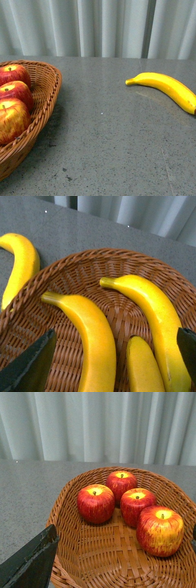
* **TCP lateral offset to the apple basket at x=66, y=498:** 8.3 cm to the left
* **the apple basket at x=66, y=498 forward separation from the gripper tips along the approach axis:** 17.8 cm
